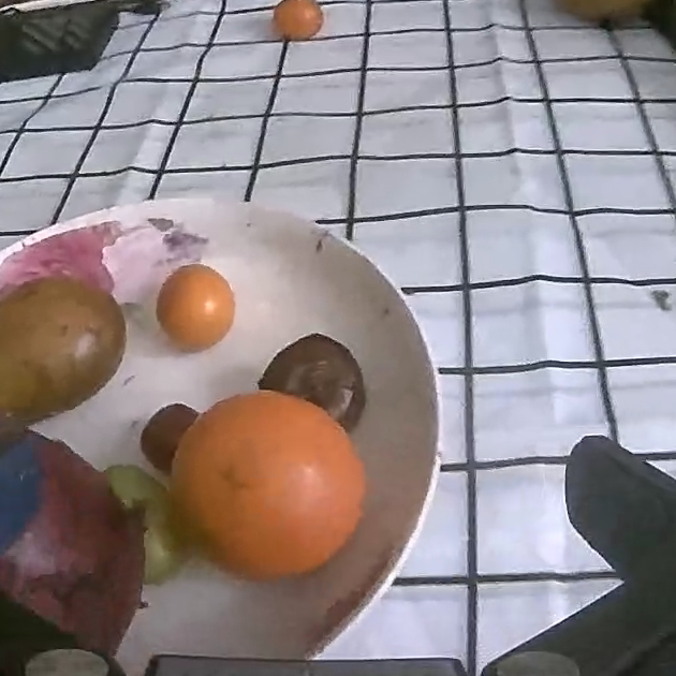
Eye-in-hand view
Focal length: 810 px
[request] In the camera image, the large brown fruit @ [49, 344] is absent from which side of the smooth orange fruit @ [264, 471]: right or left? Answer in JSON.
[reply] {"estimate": "right"}
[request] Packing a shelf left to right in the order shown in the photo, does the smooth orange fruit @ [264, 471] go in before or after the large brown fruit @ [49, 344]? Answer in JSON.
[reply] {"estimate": "after"}
